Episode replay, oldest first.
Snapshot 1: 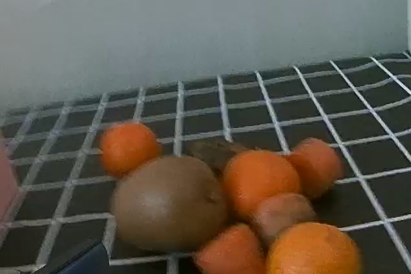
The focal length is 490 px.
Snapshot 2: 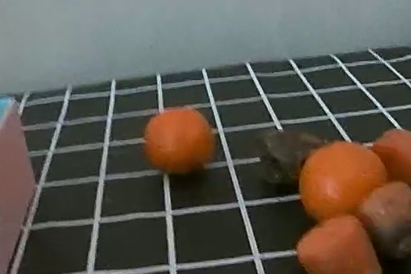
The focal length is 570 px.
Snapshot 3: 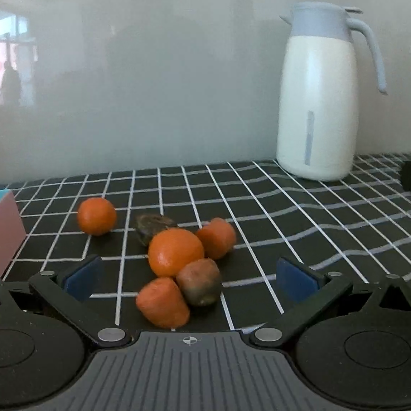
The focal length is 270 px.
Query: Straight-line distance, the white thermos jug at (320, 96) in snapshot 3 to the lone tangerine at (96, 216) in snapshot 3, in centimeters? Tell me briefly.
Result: About 31.3 cm, straight-line.
